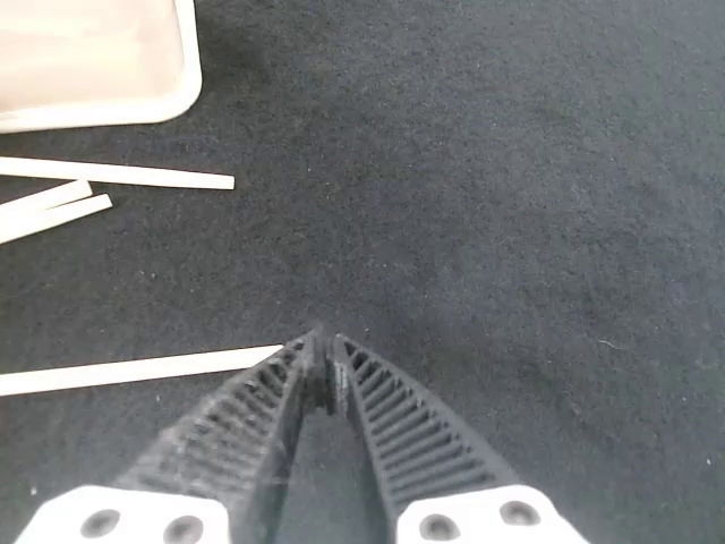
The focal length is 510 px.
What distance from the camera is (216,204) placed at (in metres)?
0.18

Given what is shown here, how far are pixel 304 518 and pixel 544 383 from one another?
85mm

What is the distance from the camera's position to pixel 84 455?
146 mm

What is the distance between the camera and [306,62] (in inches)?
7.79

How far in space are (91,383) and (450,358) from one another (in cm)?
11.0

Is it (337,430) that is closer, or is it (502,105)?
(337,430)

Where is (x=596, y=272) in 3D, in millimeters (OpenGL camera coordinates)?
(84, -3, -180)

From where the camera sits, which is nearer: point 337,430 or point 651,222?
point 337,430

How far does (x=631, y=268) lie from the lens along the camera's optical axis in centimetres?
18.2

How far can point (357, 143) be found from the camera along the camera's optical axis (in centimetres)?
18.8

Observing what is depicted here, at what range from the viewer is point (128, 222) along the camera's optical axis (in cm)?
17.0

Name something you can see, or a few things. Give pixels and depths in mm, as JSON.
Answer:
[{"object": "basket", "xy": [103, 68], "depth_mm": 172}, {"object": "black counter", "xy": [510, 170], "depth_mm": 190}]

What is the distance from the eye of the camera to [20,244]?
164mm

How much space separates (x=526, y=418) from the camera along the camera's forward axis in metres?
0.16

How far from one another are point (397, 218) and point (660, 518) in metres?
0.12

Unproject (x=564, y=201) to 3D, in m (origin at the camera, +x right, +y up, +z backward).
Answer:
(0.076, 0.023, -0.188)

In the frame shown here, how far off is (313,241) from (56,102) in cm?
10.0
